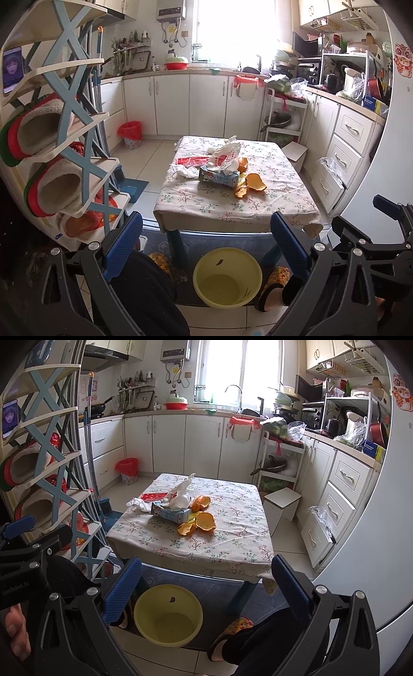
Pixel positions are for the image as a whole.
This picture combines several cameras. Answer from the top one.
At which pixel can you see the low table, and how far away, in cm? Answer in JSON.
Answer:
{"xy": [206, 204], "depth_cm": 43.2}

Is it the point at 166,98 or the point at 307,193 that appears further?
the point at 166,98

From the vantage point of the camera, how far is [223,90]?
1393 millimetres

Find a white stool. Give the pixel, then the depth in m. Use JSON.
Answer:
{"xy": [295, 154], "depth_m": 1.081}

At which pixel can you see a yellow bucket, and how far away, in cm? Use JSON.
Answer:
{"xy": [227, 278], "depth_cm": 58.5}

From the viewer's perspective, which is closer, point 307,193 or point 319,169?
point 307,193

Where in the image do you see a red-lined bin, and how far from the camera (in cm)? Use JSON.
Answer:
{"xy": [131, 134], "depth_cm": 146.4}

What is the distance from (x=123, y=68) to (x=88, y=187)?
6.522 ft

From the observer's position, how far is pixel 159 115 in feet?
5.188

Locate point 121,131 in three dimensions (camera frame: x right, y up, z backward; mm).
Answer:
(-855, 371, -1442)

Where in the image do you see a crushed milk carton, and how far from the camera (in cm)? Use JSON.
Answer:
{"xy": [219, 178], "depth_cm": 47.4}

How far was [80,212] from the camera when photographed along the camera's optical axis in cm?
28.4

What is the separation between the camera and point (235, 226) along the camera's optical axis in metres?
0.405

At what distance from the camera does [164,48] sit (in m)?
1.547

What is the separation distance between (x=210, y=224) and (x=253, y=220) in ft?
0.382

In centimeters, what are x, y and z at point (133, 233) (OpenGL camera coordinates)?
(-4.9, -4.4, -9.3)

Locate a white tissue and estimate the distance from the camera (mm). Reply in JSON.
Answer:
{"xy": [185, 170], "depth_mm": 527}

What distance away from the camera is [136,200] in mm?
987

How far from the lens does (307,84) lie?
1084 millimetres

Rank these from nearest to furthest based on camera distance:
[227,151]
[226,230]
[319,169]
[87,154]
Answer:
1. [87,154]
2. [226,230]
3. [227,151]
4. [319,169]

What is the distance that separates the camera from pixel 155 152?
1518 millimetres

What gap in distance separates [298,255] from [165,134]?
5.795 ft

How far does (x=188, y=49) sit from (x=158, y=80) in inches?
27.05
